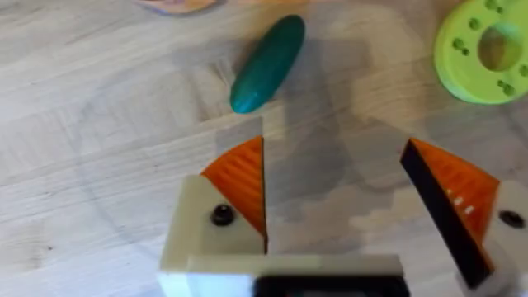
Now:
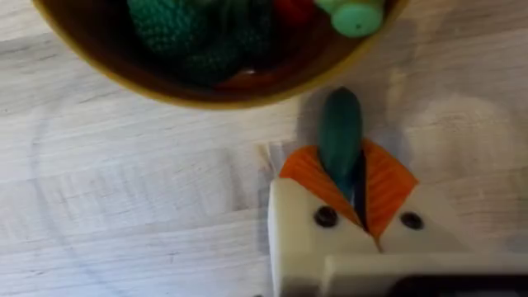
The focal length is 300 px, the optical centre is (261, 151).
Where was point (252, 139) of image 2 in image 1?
[206, 58]
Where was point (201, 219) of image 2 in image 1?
[175, 132]
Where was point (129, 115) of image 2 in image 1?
[105, 51]
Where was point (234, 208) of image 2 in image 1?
[200, 119]
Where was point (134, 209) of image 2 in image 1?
[119, 129]
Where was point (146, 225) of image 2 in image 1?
[131, 142]
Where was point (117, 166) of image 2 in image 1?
[101, 95]
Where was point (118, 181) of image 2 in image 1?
[104, 108]
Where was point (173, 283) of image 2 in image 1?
[159, 187]
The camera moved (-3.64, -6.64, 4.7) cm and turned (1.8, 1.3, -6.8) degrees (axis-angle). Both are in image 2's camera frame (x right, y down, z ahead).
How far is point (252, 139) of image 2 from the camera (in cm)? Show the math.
In image 1: (206, 58)
Lens distortion: small
Corrected for the turn = (206, 58) rotated by (-1.8, -1.3, 6.8) degrees = (210, 62)
Parallax in y = 62 - 139 = -77 px
Pixels from centre = 62 - 151 = -89 px
Depth = (focal length * move down - pixels from centre * move ahead) / parallax = (300 * (-6.64) - (-89) * 4.7) / (-77) = (-1992 - (-418.3)) / (-77) = -1573.7 / (-77) = 20.4 cm
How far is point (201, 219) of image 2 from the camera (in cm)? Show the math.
In image 1: (175, 132)
Lens distortion: small
Corrected for the turn = (175, 132) rotated by (-1.8, -1.3, 6.8) degrees = (170, 131)
Parallax in y = 131 - 219 = -88 px
Pixels from centre = 131 - 151 = -20 px
Depth = (focal length * move down - pixels from centre * move ahead) / parallax = (300 * (-6.64) - (-20) * 4.7) / (-88) = (-1992 - (-94)) / (-88) = -1898 / (-88) = 21.6 cm
